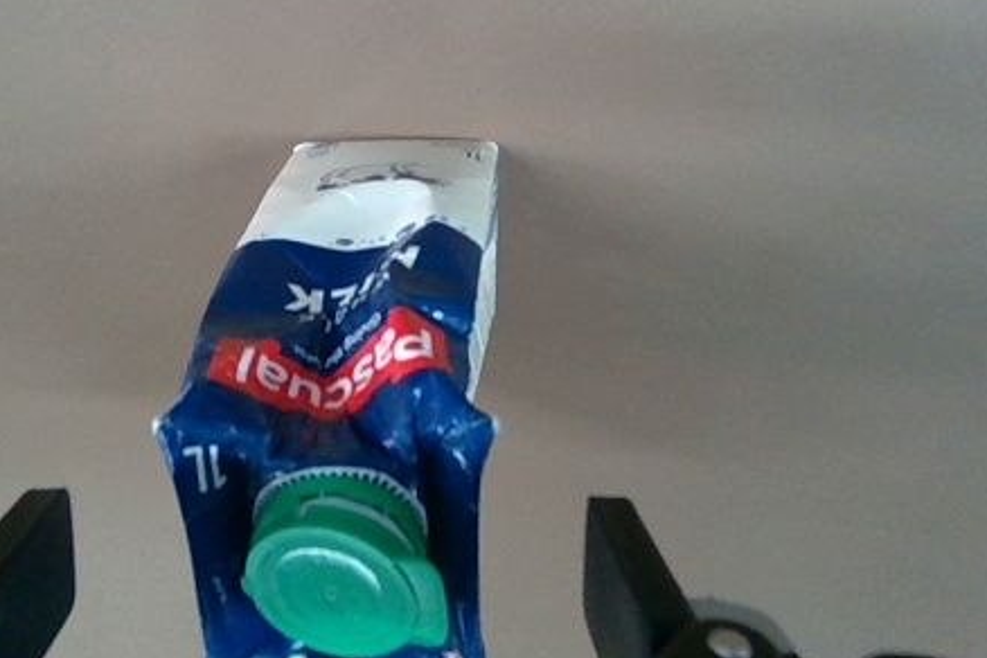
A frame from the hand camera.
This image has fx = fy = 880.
The camera sees the green cap located at column 341, row 578 at a depth of 14.0 centimeters.
To be in line with the green cap located at column 341, row 578, the fingertips should slide 0.2 centimeters right.
